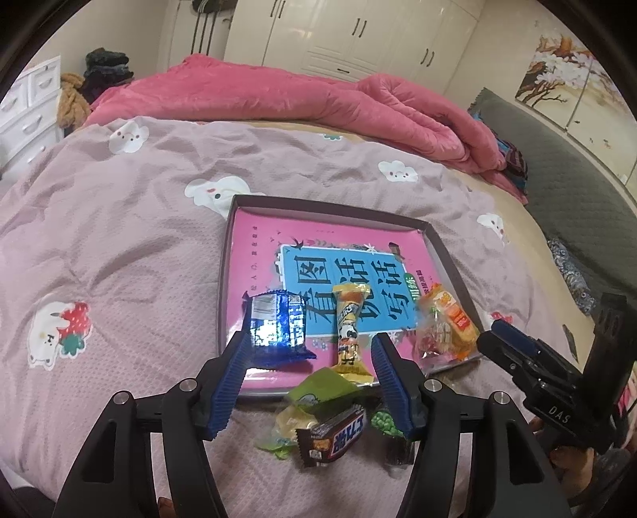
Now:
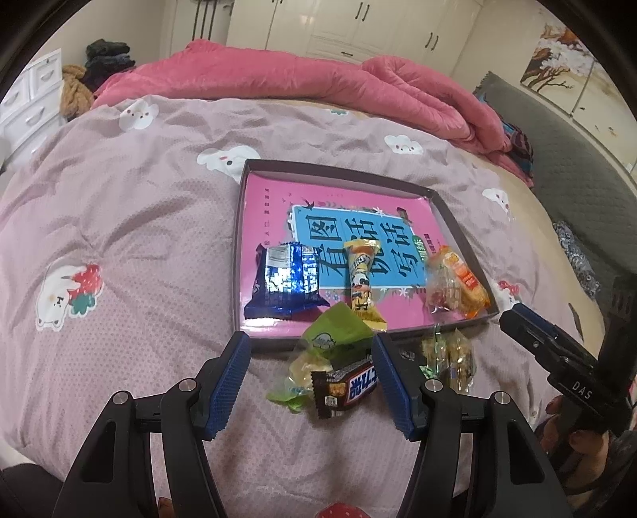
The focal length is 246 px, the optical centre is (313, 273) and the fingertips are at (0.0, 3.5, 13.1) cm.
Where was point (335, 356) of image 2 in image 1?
[320, 410]
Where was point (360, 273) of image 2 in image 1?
[348, 325]
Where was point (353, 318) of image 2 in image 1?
[338, 376]
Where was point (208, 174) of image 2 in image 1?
[195, 210]
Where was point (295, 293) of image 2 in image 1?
[281, 347]
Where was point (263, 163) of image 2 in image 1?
[251, 199]
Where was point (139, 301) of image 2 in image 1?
[127, 348]
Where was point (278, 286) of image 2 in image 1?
[264, 340]
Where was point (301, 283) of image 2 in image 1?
[287, 336]
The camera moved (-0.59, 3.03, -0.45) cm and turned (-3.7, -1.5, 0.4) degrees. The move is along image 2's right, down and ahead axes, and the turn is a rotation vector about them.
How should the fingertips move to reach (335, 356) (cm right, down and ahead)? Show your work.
In image 1: (320, 410)
Lens distortion: too large to triangulate
Depth by eye ≈ 16.7 cm
Right of the camera ≈ 1.5 cm
Down from the camera ≈ 5.9 cm
Offset = (right, down, depth) - fingertips = (1.5, 5.9, 16.7) - (0.0, 3.5, 13.1) = (1.5, 2.4, 3.6) cm
Between the fingers? no
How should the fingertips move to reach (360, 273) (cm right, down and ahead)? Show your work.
In image 1: (348, 325)
Lens distortion: small
Corrected for the turn = (348, 325) rotated by (3.7, 1.5, -0.4) degrees = (354, 309)
Shift in y = 309 - 273 = 36 px
Pixels from centre = 309 - 273 = 36 px
Depth = (focal length · move down - pixels from centre · move ahead) / shift = (246 · 3.03 - 36 · (-0.45)) / 36 = (745.38 - (-16.2)) / 36 = 761.58 / 36 = 21.2 cm
Right of the camera = (x - centre x) · depth / focal length = (360 - 313) · 21.2 / 246 = 4.1 cm
Down from the camera = (y - centre y) · depth / focal length = (273 - 273) · 21.2 / 246 = 0.0 cm
Offset = (right, down, depth) - fingertips = (4.1, 0.0, 21.2) - (0.0, 3.5, 13.1) = (4.1, -3.5, 8.1) cm
Between the fingers? no
